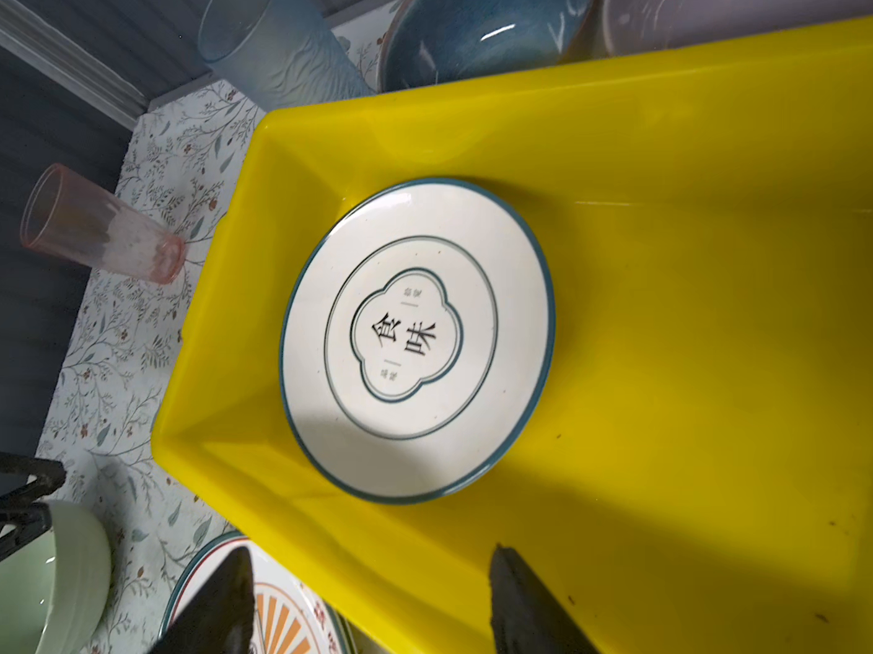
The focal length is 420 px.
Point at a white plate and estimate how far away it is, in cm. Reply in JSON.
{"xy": [418, 320], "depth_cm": 28.6}
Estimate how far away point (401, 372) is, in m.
0.283
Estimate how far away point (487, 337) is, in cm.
25.5
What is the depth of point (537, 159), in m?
0.233
